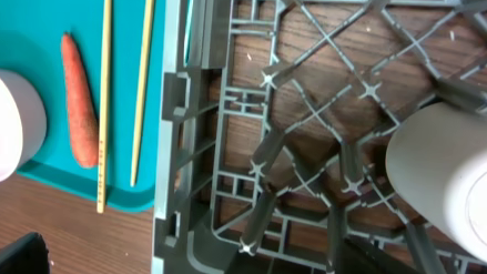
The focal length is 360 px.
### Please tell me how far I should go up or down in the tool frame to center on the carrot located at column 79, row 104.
5.5 centimetres down

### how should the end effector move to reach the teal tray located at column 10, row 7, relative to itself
19.0 centimetres left, 2.5 centimetres up and 31.5 centimetres forward

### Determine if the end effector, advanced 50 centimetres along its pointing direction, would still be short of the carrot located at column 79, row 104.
no

